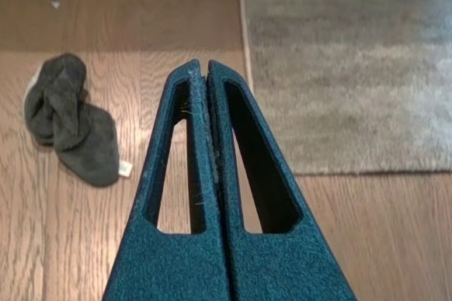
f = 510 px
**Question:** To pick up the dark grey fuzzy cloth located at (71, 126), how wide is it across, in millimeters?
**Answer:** I'd say 97 mm.

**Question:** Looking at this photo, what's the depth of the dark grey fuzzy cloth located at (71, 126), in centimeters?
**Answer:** The depth is 64.9 cm.

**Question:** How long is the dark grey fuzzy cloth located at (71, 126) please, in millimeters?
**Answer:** 176 mm or so.

